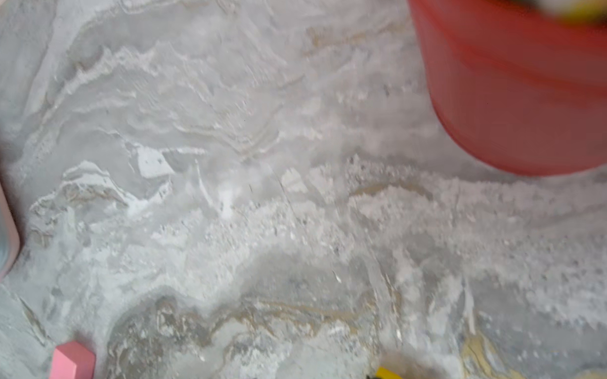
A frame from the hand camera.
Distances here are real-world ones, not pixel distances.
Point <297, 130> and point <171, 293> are thirteen centimetres apart.
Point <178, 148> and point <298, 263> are eleven centimetres apart.
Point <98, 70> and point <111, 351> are twenty centimetres apart.
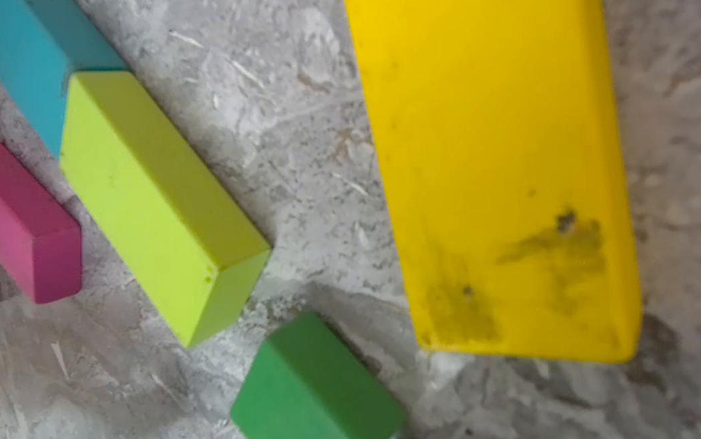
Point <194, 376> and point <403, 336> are eight centimetres apart.
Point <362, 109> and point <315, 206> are two centimetres apart.
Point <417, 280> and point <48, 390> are twenty-four centimetres apart.
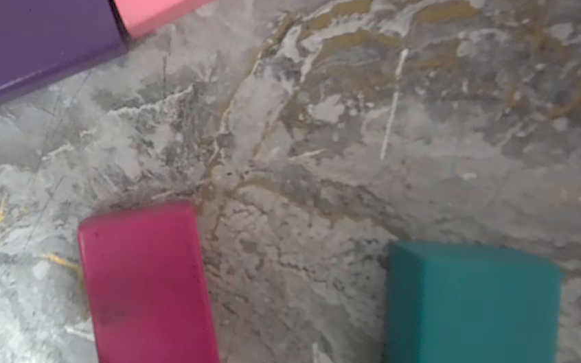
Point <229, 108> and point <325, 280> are five centimetres apart.
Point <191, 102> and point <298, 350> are seven centimetres apart.
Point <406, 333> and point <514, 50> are seven centimetres apart.
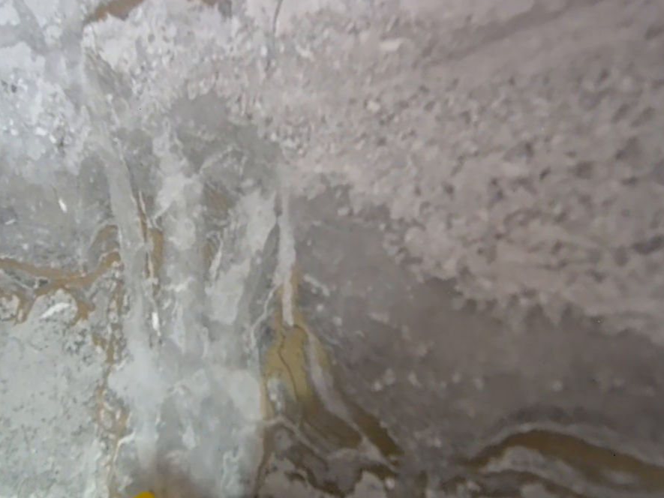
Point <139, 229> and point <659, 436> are ten centimetres apart.
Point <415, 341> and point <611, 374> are three centimetres apart.
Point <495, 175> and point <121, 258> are eight centimetres apart.
